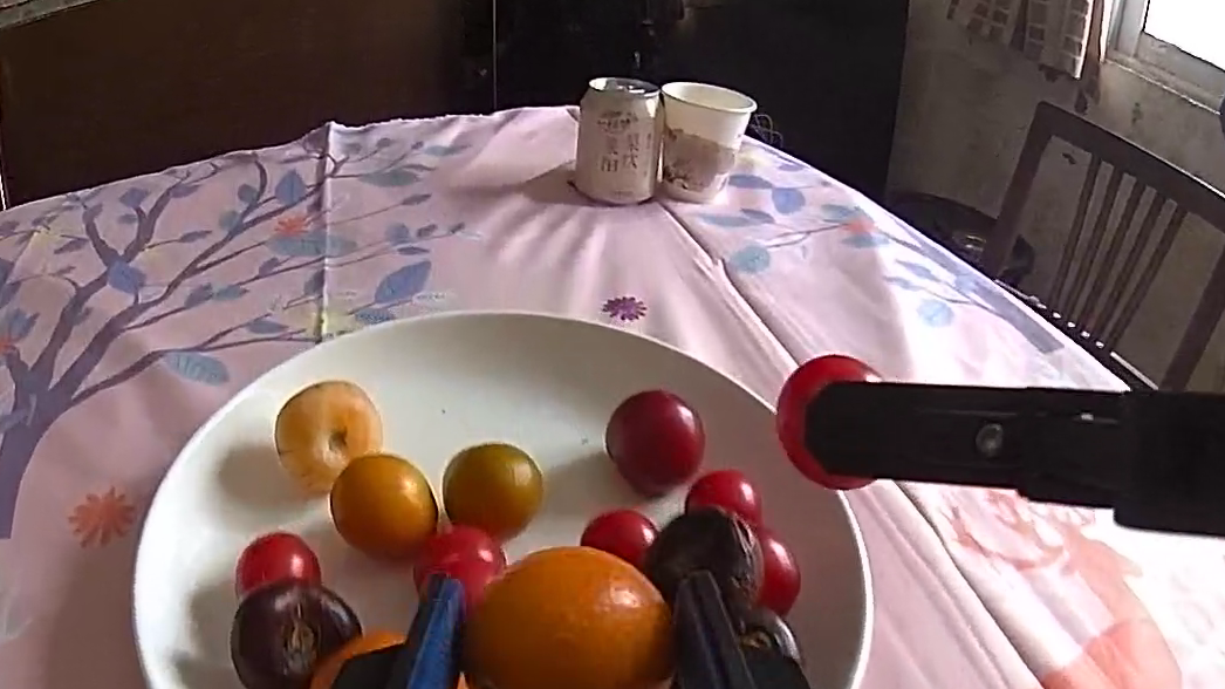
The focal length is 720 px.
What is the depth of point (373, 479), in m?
0.242
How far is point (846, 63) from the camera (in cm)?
133.6
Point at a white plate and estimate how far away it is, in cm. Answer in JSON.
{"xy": [450, 383], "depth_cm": 33.0}
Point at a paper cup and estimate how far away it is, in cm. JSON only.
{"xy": [704, 118], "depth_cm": 50.3}
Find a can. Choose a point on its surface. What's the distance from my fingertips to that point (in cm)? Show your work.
Where the fingertips would meet: pixel (566, 606), depth ≈ 13.1 cm
Can: pixel (620, 156), depth ≈ 51.5 cm
Forward = object depth − fingertip depth = 51.5 − 13.1 = 38.4 cm
Right of the fingertips ≈ 3.9 cm
Down from the fingertips ≈ -23.1 cm
Straight-line distance = √(forward² + right² + down²) = √(38.4² + 3.9² + (-23.1)²) = 45.0 cm
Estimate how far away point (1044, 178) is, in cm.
80.5
